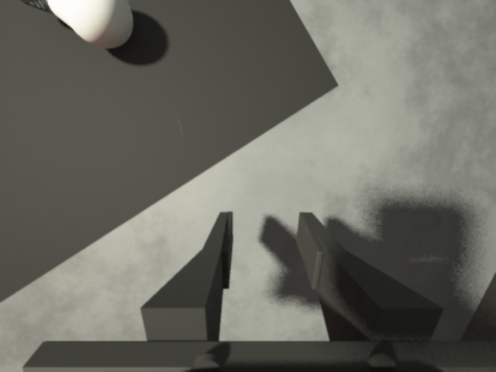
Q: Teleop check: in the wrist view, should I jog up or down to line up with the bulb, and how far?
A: Up 91 mm
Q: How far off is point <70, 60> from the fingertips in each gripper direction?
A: Left 106 mm, up 77 mm, forward 50 mm
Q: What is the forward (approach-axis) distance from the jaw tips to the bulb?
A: ~29 mm
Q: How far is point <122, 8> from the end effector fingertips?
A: ~125 mm
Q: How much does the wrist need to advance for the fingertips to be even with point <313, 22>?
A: ~71 mm
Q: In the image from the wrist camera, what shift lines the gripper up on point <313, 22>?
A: Right 32 mm, up 100 mm
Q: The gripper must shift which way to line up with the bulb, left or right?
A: Left
